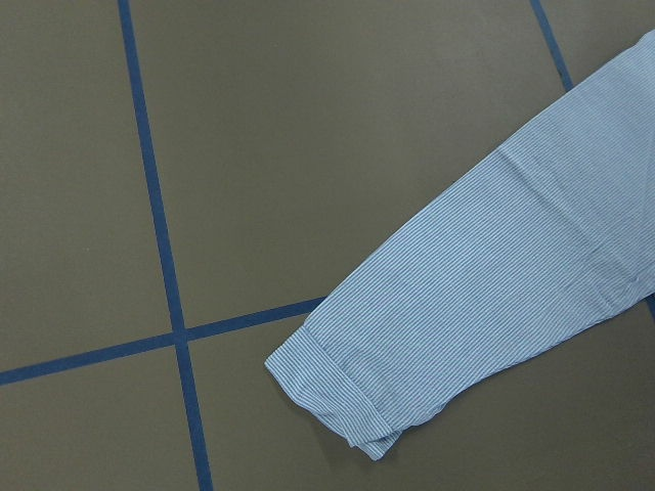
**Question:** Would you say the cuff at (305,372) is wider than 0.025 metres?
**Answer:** yes

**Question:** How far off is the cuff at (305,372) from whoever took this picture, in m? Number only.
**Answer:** 0.372

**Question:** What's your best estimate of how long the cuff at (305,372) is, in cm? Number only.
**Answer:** 11.2

